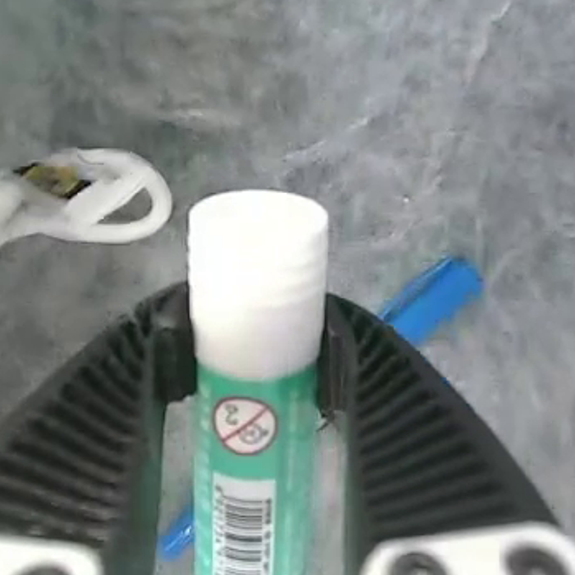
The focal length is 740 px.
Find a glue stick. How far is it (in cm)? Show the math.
Location: (257, 267)
Endpoints: (198, 389), (315, 389)
Apparent size = 315 - 198 = 117 px
True size ≈ 1.9 cm
Distance = focal length · true size / apparent size = 740 · 1.9 / 117 = 12.0 cm
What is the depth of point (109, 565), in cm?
7.6
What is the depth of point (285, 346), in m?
0.12
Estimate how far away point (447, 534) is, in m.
0.08
